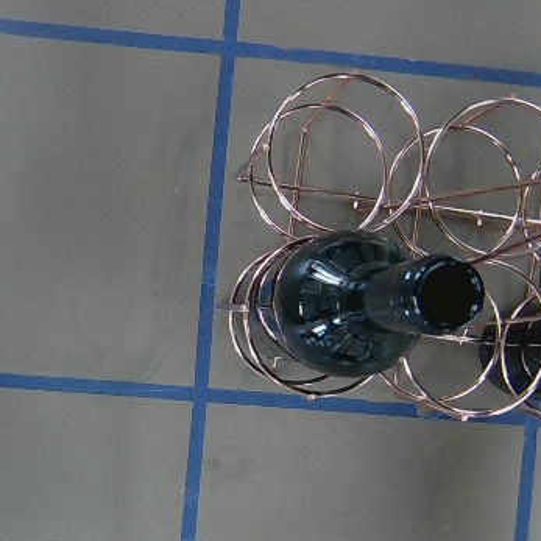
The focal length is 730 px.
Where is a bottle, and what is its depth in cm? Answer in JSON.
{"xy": [343, 303], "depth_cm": 32.1}
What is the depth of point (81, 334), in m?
0.497
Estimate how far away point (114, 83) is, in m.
0.494
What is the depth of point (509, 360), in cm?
46.8
